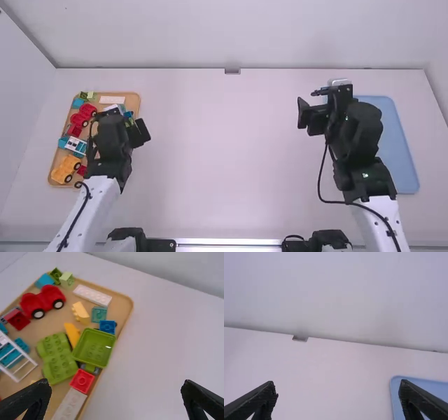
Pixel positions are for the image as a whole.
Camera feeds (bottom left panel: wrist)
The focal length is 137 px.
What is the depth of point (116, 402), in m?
0.242
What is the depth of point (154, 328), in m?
0.319
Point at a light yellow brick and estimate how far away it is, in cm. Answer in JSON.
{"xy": [81, 313], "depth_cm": 29.2}
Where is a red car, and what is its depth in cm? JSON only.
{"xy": [42, 301], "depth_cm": 31.5}
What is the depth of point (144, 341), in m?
0.302
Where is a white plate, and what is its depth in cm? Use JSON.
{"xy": [92, 295], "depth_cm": 34.6}
